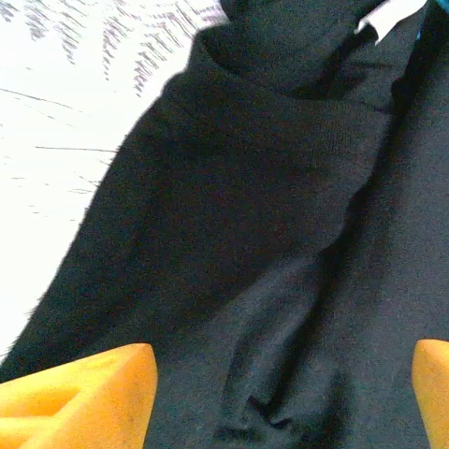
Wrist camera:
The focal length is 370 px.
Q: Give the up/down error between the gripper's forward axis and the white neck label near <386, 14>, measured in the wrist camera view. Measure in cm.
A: Up: 8cm
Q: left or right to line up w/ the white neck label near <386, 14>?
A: Right
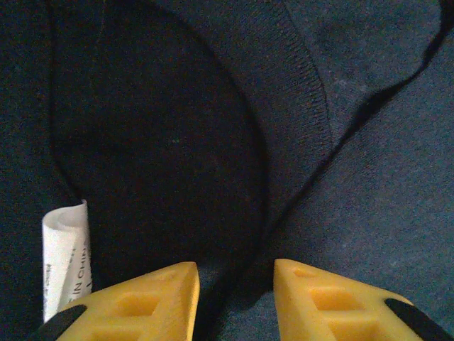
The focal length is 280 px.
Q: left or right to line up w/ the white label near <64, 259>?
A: Left
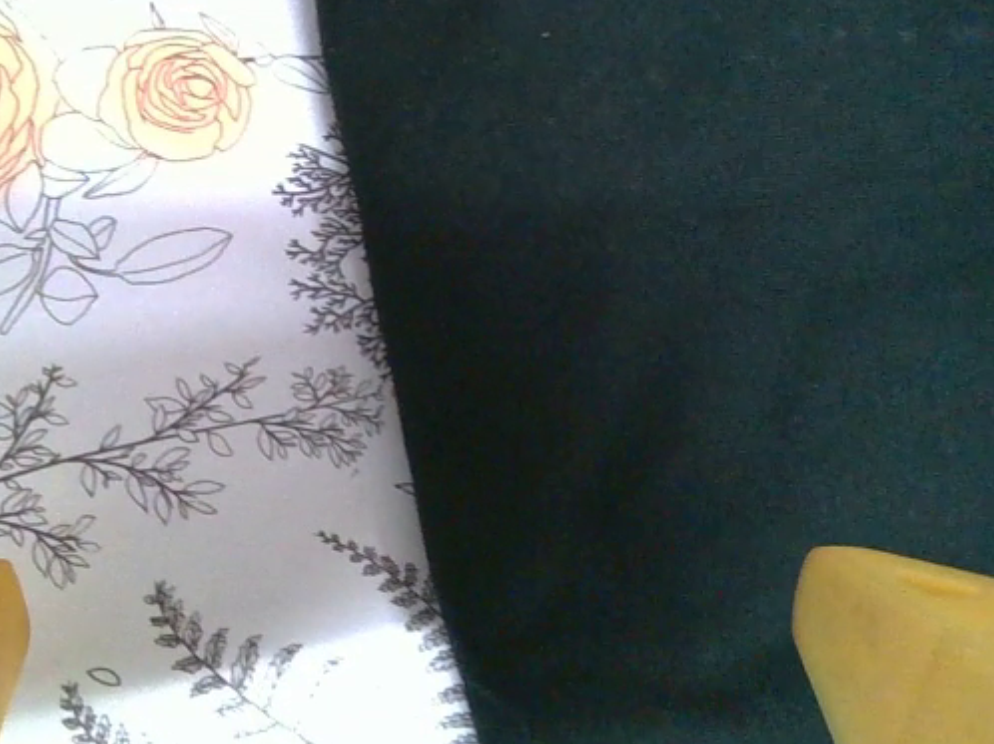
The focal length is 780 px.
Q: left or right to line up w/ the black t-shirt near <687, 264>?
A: Right
